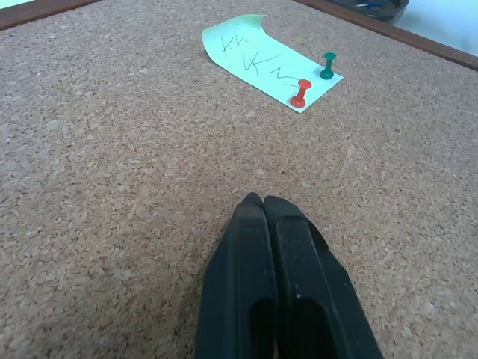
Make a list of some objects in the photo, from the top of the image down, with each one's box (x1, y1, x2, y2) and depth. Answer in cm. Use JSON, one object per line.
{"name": "green paper note", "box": [202, 14, 342, 112], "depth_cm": 18.1}
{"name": "green push pin", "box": [320, 52, 336, 80], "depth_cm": 16.9}
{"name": "red push pin", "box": [290, 79, 311, 108], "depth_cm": 15.0}

